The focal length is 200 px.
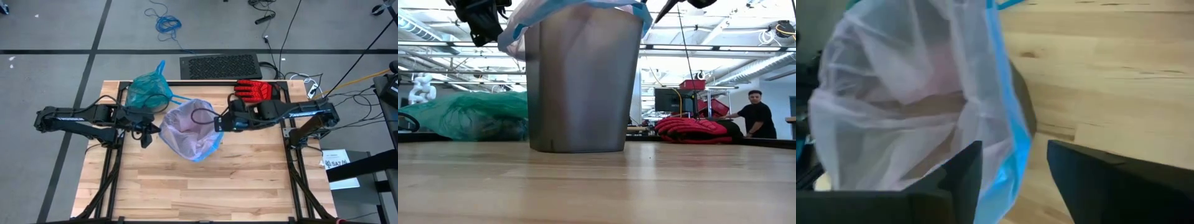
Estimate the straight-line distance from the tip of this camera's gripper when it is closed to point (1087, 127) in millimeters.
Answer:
264

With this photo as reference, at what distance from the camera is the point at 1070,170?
74 mm

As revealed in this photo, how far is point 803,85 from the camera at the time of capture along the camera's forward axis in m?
0.255

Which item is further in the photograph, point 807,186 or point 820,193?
point 807,186

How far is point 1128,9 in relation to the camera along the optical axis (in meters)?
0.316

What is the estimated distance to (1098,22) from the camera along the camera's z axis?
334 mm

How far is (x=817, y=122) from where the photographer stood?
219mm

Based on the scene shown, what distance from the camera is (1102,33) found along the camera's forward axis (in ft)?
1.082

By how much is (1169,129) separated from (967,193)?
33.7 cm

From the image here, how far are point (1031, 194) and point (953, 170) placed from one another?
33.0 cm

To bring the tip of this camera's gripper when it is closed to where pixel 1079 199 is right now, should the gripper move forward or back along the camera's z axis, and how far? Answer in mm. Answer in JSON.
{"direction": "back", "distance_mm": 41}

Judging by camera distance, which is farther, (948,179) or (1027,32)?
(1027,32)

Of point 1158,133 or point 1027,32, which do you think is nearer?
point 1158,133

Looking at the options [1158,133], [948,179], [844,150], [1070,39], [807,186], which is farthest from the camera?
[807,186]

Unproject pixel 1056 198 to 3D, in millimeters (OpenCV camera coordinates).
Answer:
(105, 147, 347)

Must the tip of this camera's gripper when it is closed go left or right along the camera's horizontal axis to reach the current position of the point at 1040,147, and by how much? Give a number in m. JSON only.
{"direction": "right", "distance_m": 0.070}

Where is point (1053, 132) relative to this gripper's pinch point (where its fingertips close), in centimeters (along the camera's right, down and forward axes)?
(9.2, 1.5, 24.6)

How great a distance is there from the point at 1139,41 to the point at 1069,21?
11.5cm

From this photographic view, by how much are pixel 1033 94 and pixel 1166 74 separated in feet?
0.654

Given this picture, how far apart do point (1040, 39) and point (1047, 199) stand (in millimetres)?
289

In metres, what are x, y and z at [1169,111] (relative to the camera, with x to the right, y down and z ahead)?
(0.252, -0.003, 0.289)

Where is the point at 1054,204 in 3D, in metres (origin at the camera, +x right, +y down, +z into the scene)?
(0.103, 0.158, 0.347)

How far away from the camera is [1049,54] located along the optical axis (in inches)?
14.31

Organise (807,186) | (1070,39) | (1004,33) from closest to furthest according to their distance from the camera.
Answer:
(1070,39), (1004,33), (807,186)

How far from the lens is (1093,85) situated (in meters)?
0.331

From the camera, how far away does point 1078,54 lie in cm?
34.3

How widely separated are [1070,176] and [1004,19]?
39.1 cm
